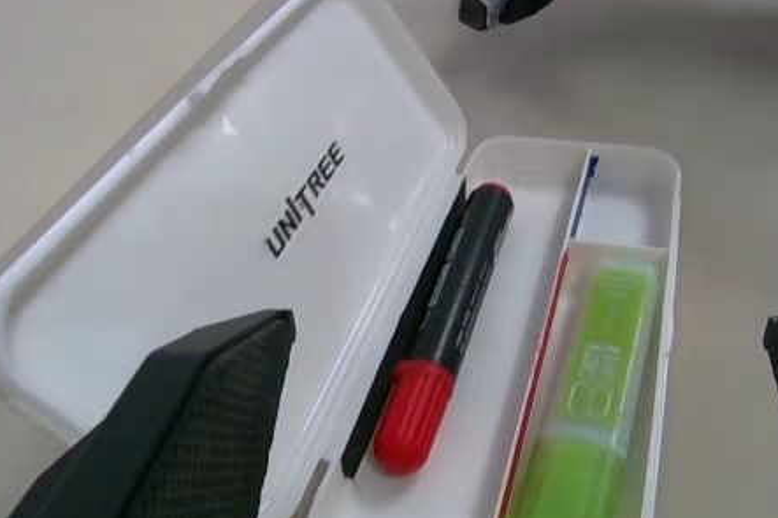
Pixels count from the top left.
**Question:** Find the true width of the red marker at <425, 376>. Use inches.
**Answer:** 0.6

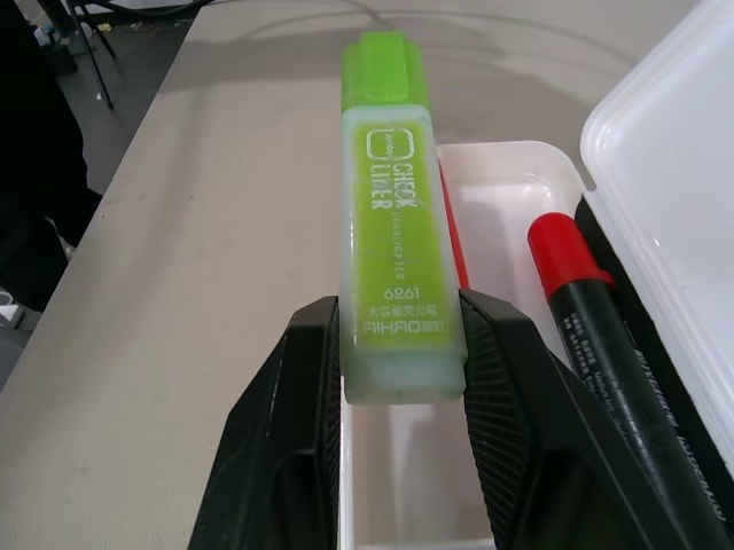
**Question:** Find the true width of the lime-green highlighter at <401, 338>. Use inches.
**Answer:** 0.9

